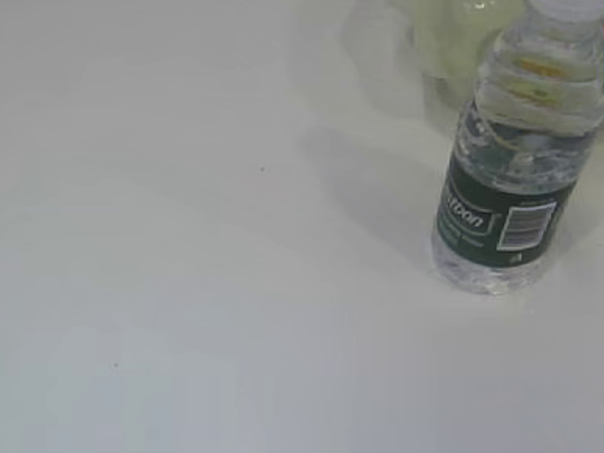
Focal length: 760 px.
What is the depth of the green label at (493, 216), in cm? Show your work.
Actual size ≈ 5.4 cm
Edges: (440, 204), (552, 231)
Size in the image = √((552 - 440)² + (231 - 204)²) = 115 px
Depth = focal length × actual size / size in the image = 760 × 5.4 / 115 = 35.7 cm
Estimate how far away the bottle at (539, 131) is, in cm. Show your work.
Actual size ≈ 5.6 cm
Edges: (468, 105), (591, 151)
Size in the image = √((591 - 468)² + (151 - 105)²) = 131 px
Depth = focal length × actual size / size in the image = 760 × 5.6 / 131 = 32.5 cm
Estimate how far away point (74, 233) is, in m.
0.457
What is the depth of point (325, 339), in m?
0.402
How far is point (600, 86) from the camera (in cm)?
31.1
